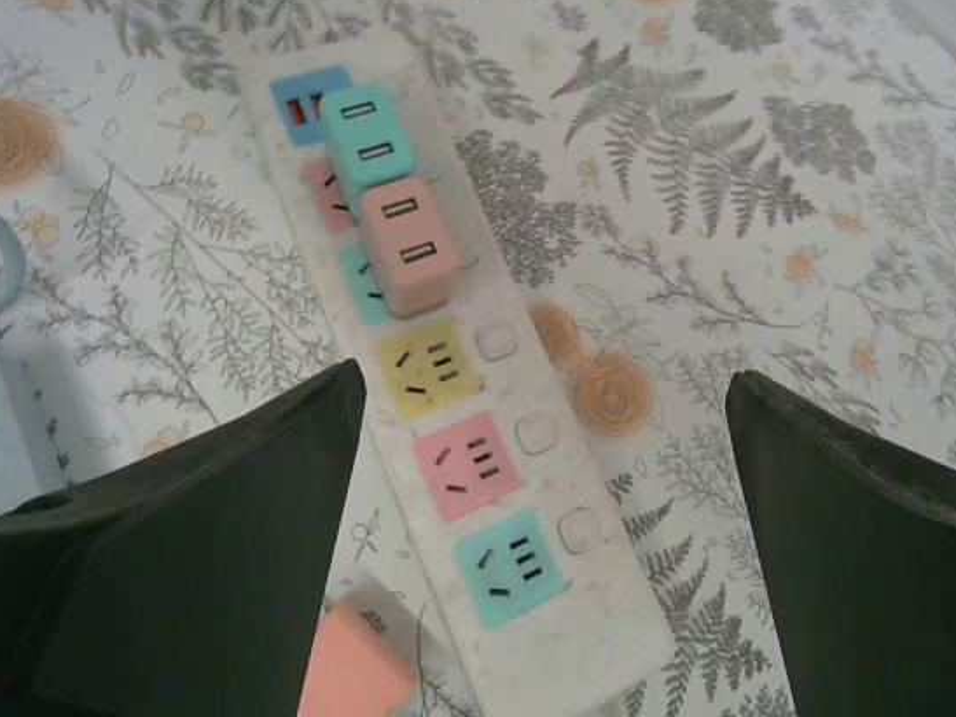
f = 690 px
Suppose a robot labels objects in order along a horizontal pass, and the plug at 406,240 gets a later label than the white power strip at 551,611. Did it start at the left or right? right
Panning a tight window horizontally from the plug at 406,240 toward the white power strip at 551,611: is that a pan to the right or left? right
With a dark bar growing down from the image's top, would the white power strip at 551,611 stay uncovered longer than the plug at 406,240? yes
